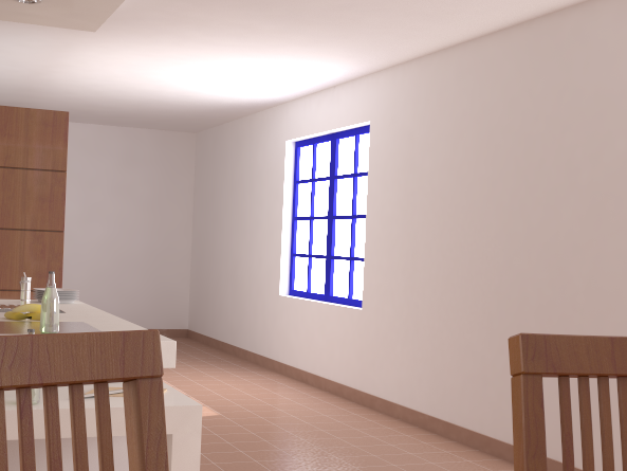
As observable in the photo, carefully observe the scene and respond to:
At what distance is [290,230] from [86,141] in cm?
345

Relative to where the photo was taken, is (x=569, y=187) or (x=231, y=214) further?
(x=231, y=214)

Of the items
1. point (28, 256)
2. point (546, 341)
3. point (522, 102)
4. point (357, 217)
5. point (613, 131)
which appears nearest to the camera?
point (546, 341)

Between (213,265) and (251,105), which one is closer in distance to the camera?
(251,105)

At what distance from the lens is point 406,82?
6.65 meters

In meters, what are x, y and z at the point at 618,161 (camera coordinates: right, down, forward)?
(1.49, -0.36, 4.64)

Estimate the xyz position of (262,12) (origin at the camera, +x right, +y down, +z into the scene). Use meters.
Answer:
(-0.29, -1.28, 5.40)

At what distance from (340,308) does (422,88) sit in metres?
1.96

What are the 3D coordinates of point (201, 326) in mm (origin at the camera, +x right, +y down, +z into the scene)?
(-1313, 1065, 10925)

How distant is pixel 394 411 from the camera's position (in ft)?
21.5

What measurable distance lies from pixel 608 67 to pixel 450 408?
7.66 feet

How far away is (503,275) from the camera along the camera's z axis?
5471 mm

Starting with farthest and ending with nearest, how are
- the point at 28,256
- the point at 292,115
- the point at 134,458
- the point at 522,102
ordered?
1. the point at 292,115
2. the point at 28,256
3. the point at 522,102
4. the point at 134,458

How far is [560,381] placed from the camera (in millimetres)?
1305

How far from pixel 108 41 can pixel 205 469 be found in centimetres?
308

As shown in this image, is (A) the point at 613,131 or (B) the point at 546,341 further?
(A) the point at 613,131

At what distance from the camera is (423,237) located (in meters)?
6.33

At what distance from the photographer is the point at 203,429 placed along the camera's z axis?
583 cm

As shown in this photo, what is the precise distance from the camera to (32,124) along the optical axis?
242 inches

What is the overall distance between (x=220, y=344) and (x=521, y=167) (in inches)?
219

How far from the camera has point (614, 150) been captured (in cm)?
467

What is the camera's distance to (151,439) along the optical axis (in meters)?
1.07

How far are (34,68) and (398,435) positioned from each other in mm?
4098
